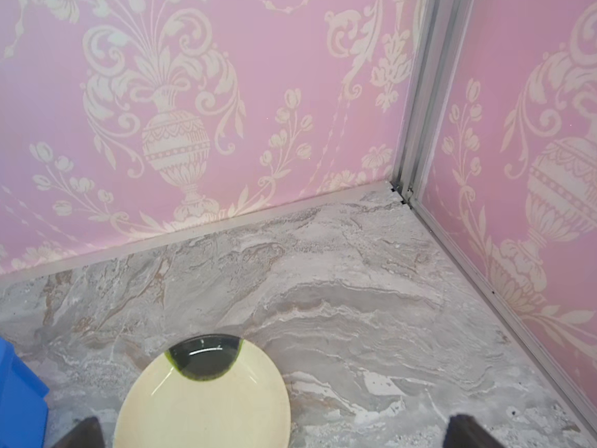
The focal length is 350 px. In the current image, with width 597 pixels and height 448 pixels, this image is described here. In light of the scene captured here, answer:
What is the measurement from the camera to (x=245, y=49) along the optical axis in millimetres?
385

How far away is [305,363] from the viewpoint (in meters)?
0.342

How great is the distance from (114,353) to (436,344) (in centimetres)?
33.2

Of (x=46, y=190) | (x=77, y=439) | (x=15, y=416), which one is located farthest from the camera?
(x=46, y=190)

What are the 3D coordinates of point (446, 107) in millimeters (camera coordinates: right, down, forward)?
(187, -138, 470)

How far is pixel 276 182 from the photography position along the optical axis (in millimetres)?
506

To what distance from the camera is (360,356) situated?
0.346 m

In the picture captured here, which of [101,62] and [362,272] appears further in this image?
[362,272]

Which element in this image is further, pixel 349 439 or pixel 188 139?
pixel 188 139

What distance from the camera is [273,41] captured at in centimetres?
38.9

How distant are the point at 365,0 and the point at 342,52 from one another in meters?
0.052

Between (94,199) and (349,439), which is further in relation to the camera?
(94,199)

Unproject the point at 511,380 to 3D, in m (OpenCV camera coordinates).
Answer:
(0.191, 0.132, 0.326)

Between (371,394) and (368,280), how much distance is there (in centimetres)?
12.5

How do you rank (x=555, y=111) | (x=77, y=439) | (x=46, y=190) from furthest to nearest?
(x=46, y=190)
(x=555, y=111)
(x=77, y=439)

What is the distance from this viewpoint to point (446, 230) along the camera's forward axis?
1.688 feet

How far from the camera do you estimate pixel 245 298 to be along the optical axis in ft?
1.302

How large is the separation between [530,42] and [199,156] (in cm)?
36.2

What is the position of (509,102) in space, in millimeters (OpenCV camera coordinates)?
(215, -116, 384)

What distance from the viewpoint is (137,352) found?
0.351 m

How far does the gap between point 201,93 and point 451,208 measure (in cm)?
35.8

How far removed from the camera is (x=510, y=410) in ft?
1.012

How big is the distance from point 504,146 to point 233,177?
0.321m
